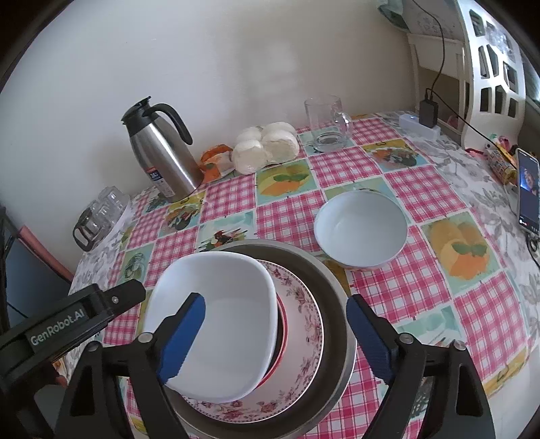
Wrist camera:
Q: What's the range from the camera to the square white bowl at <230, 304>? Answer in a sentence.
A: The square white bowl at <230, 304> is at a depth of 6.6 inches.
Q: What's the range from the camera to the metal pan at <332, 287>? Answer in a sentence.
A: The metal pan at <332, 287> is at a depth of 7.4 inches.
Q: What's the range from the camera to the floral plate at <304, 304>? Answer in a sentence.
A: The floral plate at <304, 304> is at a depth of 7.8 inches.
Q: What's the range from the camera to the spot at pixel <126, 209>? Answer in a sentence.
A: The spot at pixel <126, 209> is at a depth of 22.8 inches.
Q: What's the range from the camera to the spot at pixel <397, 303>? Answer in a sentence.
A: The spot at pixel <397, 303> is at a depth of 8.2 inches.
Q: What's the range from the camera to the spot at pixel <284, 127>? Answer in a sentence.
A: The spot at pixel <284, 127> is at a depth of 16.5 inches.
